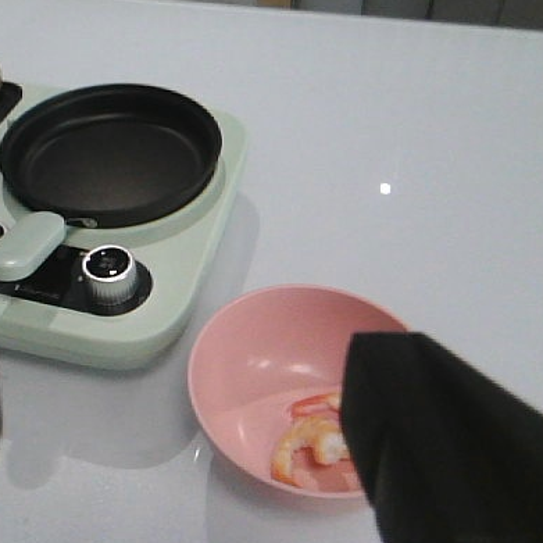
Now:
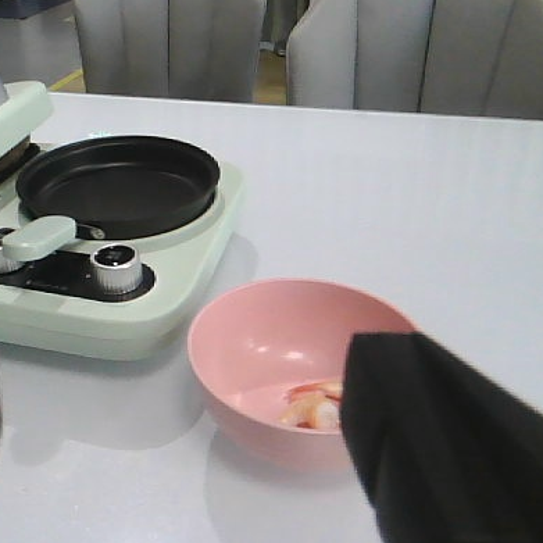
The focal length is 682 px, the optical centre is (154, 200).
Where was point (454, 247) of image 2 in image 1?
[467, 209]
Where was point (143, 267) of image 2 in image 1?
[139, 268]
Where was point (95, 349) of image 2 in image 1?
[90, 362]
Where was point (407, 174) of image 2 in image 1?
[421, 108]
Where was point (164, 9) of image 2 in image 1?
out of view
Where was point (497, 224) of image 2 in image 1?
[514, 177]
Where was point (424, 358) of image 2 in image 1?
on the gripper
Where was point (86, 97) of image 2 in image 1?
out of view
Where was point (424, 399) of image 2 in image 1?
on the gripper
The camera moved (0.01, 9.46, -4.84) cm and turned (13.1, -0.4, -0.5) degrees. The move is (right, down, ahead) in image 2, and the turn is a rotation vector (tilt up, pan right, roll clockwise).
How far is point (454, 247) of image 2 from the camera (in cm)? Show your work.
In image 1: (467, 209)
Lens distortion: small
Without the rotation = (467, 209) rotated by (-13.1, 0.4, 0.5) degrees = (482, 371)
Disparity in y = 371 - 247 = 124 px
Pixels from centre = 371 - 200 = 171 px
Depth = (focal length * move down - pixels from centre * move ahead) / disparity = (682 * 9.46 - 171 * (-4.84)) / 124 = (6451.72 - (-827.64)) / 124 = 7279.36 / 124 = 58.7 cm
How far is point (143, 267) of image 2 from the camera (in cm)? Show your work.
In image 1: (139, 268)
Lens distortion: small
Without the rotation = (139, 268) rotated by (-13.1, 0.4, 0.5) degrees = (142, 432)
Disparity in y = 432 - 267 = 165 px
Pixels from centre = 432 - 200 = 232 px
Depth = (focal length * move down - pixels from centre * move ahead) / disparity = (682 * 9.46 - 232 * (-4.84)) / 165 = (6451.72 - (-1122.88)) / 165 = 7574.6 / 165 = 45.9 cm
